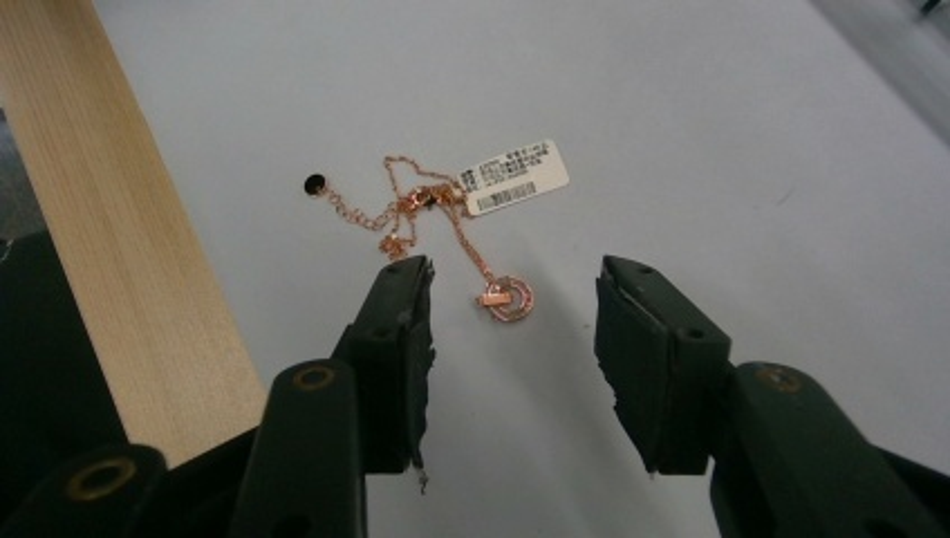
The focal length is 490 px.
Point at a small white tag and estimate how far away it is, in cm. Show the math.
Location: (525, 173)
Edge pixels: (467, 192), (561, 161)
Apparent size = √((561 − 467)² + (192 − 161)²) = 99 px
Physical size ≈ 2.9 cm
Depth = focal length × physical size / apparent size = 490 × 2.9 / 99 = 14.4 cm
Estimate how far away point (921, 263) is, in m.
0.128
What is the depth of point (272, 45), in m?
0.159
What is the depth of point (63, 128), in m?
0.181
